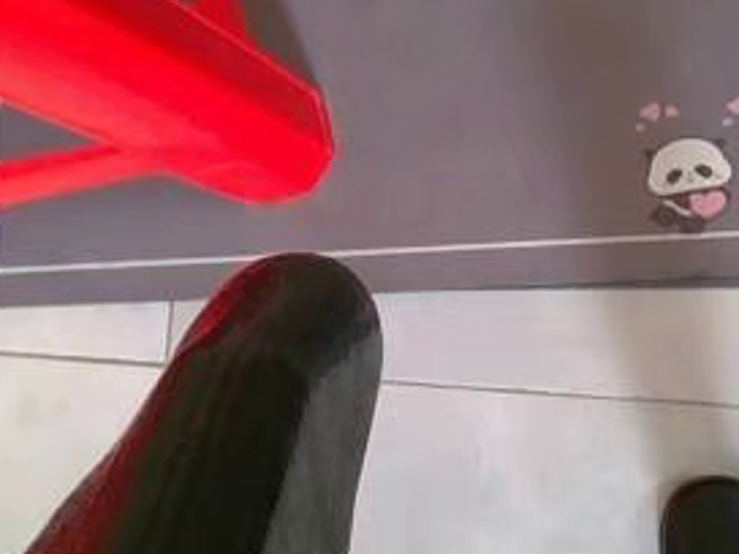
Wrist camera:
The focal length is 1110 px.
Work out how far pixel <634, 172> is from the camera's viewpoint. (Unit: inches)
Answer:
25.0 inches.
Work out how far pixel <381, 6> is from the camera's viewpoint. (Unit: inches)
Answer:
26.8 inches.
Work out how far pixel <107, 264> is from the camera's viewpoint. (Unit: inches)
Answer:
28.9 inches.
Work out how far pixel <645, 300> is from the camera's viewpoint. (Unit: inches)
Answer:
25.0 inches.
Work out how far pixel <349, 31> is from the camera's viewpoint. (Unit: inches)
Answer:
27.0 inches.
Work out how far pixel <183, 80> is from the camera's viewpoint. (Unit: inches)
Answer:
21.6 inches.
How far off is pixel <737, 541> from whoever took this picture? (Unit: inches)
Answer:
23.4 inches.
